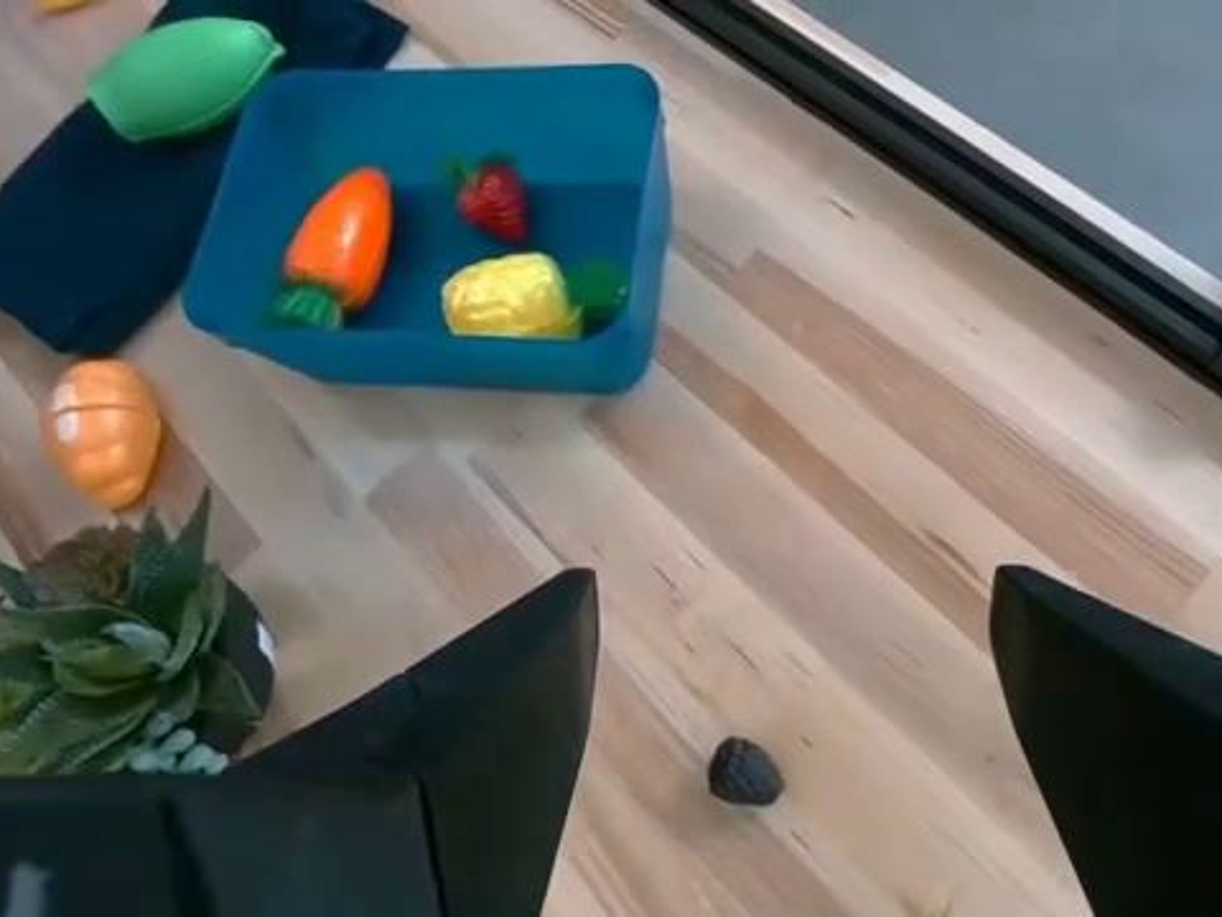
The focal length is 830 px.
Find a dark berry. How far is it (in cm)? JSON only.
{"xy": [747, 780], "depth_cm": 29.0}
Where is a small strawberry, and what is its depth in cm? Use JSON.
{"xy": [492, 202], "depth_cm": 37.1}
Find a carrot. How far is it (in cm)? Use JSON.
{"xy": [339, 243], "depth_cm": 36.6}
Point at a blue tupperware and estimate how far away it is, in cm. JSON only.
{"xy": [334, 123], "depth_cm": 37.9}
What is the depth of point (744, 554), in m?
0.338
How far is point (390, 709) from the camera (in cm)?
6.8
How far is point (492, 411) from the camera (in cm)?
37.3
